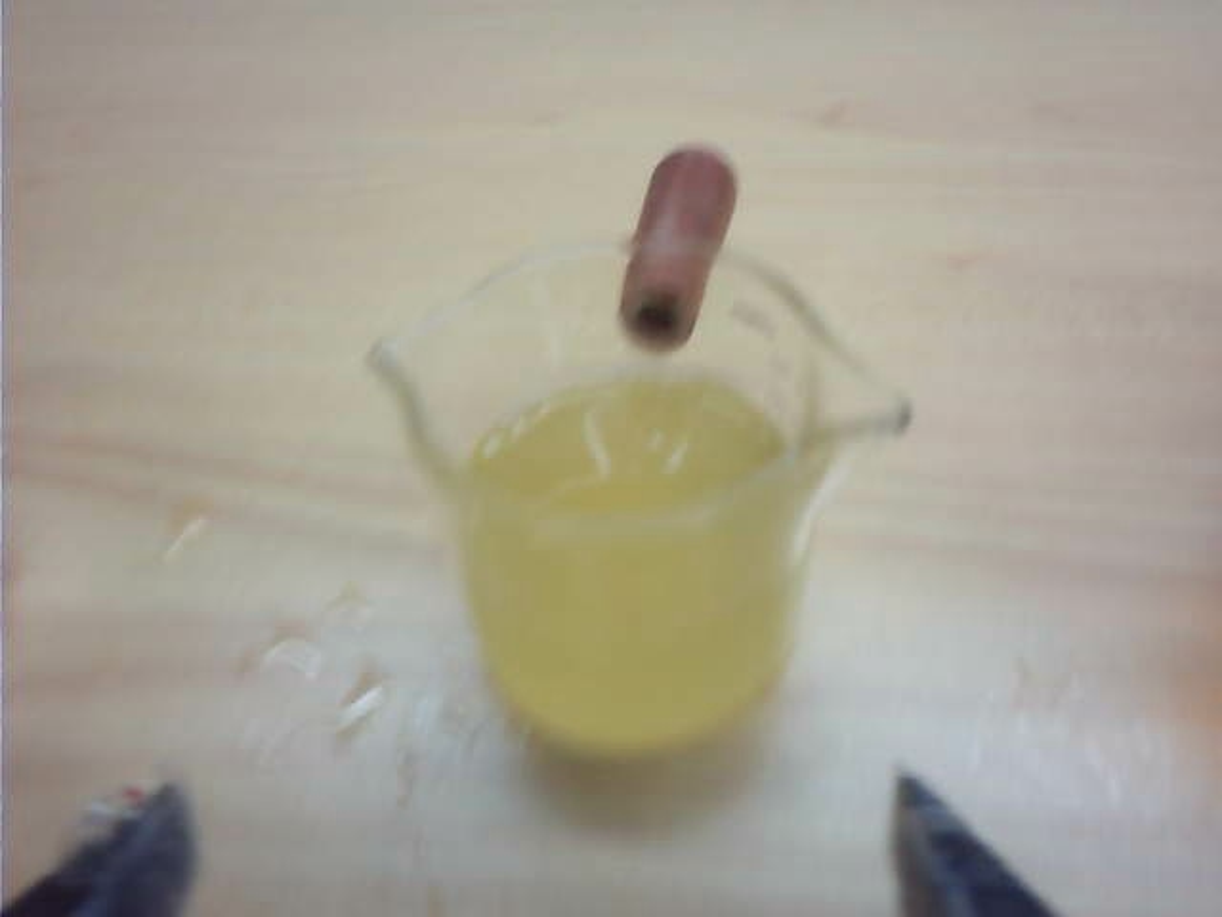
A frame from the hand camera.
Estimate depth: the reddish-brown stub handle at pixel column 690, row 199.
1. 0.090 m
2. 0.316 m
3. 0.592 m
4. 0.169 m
4. 0.169 m
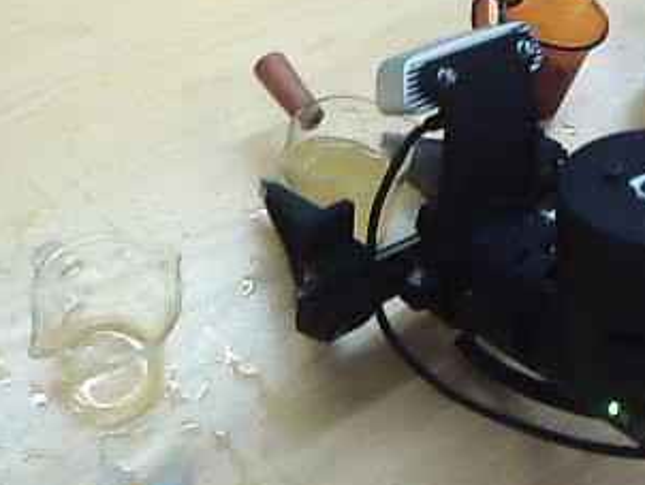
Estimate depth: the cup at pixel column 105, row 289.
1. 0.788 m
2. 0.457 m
2. 0.457 m
